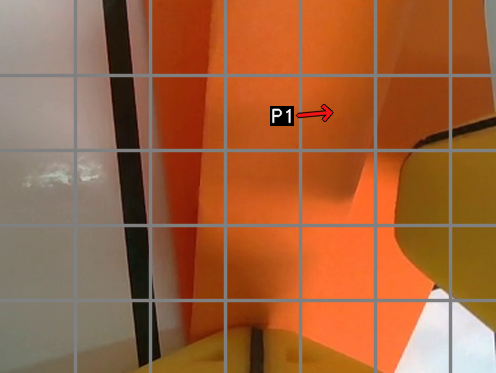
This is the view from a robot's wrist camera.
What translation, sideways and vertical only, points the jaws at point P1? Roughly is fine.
1 centimeter right, then 4 centimeters up
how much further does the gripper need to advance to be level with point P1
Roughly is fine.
approximately 2 centimeters
